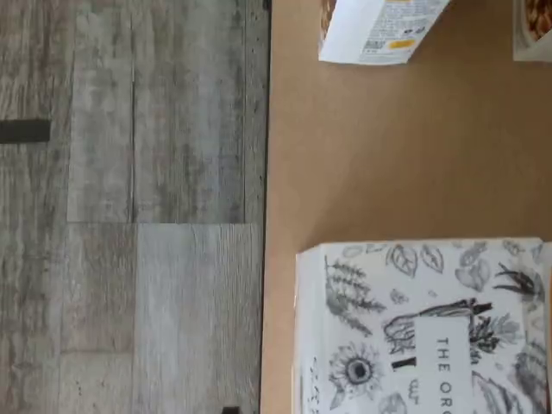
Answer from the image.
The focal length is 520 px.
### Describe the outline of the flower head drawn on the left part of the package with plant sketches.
It is round, with petals radiating out around a dark center.

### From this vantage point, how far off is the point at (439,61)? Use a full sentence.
The camera's distance to the point at (439,61) comes out to 34.1 centimeters.

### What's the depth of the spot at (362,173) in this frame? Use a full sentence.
The spot at (362,173) lies at roughly 33.3 centimeters from the camera.

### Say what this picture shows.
A view from above shows a white package with black botanical drawings and parts of two other packages on a tan surface, beside a gray wood-plank floor.

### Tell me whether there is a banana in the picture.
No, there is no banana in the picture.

